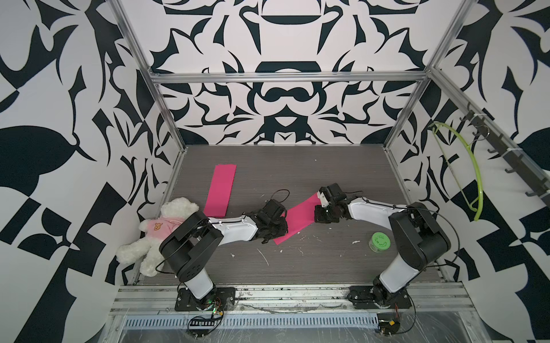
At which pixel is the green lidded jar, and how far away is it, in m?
(377, 243), 0.836 m
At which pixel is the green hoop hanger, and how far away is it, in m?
(433, 125), 0.909 m
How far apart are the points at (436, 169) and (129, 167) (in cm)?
122.1
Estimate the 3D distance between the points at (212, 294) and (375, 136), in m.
1.099
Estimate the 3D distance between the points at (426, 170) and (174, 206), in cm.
109.4
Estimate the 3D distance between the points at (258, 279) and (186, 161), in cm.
73.1
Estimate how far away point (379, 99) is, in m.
1.058
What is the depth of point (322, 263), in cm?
84.3
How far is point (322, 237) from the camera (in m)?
0.896
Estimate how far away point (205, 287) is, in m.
0.620
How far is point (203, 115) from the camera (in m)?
1.120
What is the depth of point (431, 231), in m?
0.488
